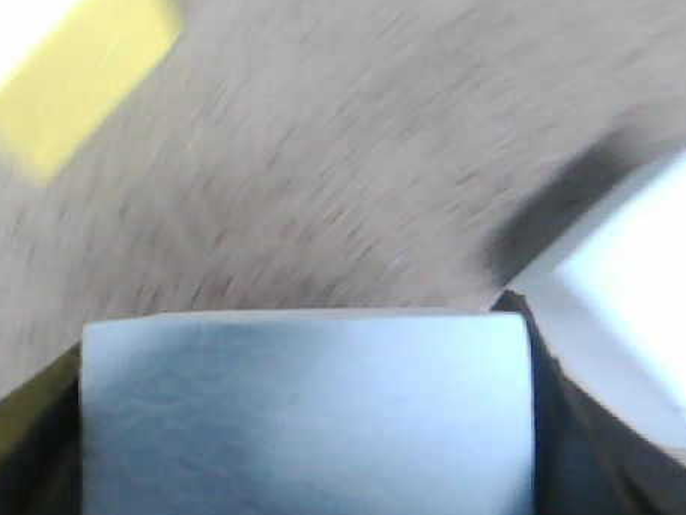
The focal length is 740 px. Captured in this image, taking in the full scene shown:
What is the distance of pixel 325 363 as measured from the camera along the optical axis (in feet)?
0.303

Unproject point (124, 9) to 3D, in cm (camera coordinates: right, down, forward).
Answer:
(-6.4, -7.2, 21.1)

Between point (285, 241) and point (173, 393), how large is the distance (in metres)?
0.155

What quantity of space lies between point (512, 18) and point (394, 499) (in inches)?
8.38

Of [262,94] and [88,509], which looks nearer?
[88,509]

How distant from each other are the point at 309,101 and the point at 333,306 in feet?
0.235

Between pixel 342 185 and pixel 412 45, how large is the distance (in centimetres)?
5.7

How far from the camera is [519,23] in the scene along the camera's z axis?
0.861 feet

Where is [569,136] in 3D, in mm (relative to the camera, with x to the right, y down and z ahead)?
(78, -42, 256)

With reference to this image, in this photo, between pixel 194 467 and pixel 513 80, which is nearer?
pixel 194 467

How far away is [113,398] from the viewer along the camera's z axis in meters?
0.094

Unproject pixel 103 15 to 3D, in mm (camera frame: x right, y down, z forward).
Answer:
(-67, -67, 202)

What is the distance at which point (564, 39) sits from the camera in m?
0.262

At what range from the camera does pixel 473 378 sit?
9.4 centimetres

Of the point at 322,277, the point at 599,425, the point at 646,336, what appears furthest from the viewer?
the point at 322,277

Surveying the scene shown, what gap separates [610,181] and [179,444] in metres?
0.203

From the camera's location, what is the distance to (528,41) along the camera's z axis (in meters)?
0.262

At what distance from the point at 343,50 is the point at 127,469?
7.67 inches

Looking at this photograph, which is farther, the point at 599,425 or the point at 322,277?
the point at 322,277

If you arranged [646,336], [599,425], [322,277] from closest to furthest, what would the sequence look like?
1. [599,425]
2. [646,336]
3. [322,277]

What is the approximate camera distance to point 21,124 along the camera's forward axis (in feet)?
0.669

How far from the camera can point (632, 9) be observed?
0.870 ft

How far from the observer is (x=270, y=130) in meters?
0.252
